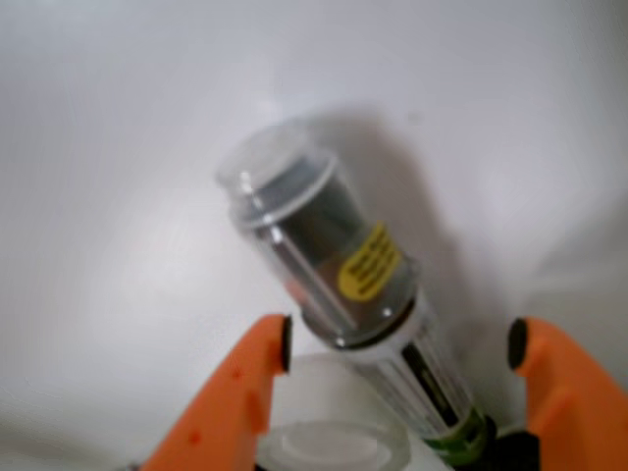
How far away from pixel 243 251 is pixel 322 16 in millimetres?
47

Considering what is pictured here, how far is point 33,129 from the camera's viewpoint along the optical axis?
58mm

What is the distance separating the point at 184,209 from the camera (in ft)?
0.222

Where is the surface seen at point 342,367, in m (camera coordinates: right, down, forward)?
(0.005, 0.036, 0.096)

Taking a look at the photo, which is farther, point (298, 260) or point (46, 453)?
point (46, 453)

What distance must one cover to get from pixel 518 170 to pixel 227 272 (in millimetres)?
64

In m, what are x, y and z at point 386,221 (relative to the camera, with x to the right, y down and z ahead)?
(0.013, -0.004, 0.069)

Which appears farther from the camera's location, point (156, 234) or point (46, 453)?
point (46, 453)

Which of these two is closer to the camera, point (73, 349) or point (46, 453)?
point (73, 349)

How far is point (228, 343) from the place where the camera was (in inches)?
3.75

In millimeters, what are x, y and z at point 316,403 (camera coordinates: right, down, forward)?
(-2, 42, 87)

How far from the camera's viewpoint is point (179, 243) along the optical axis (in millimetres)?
73

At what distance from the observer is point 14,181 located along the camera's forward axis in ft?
0.214

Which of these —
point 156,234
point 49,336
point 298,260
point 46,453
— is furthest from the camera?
point 46,453

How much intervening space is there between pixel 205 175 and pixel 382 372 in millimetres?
50

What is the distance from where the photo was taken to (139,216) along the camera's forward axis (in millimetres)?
69

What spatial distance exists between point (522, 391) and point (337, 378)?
6.0 centimetres

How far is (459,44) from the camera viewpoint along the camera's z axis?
5.2 centimetres

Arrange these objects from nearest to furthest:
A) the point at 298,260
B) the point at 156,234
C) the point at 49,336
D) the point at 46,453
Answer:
1. the point at 298,260
2. the point at 156,234
3. the point at 49,336
4. the point at 46,453

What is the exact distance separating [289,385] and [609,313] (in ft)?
0.278

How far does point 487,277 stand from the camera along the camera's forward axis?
7.7 cm

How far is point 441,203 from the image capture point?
2.59 inches
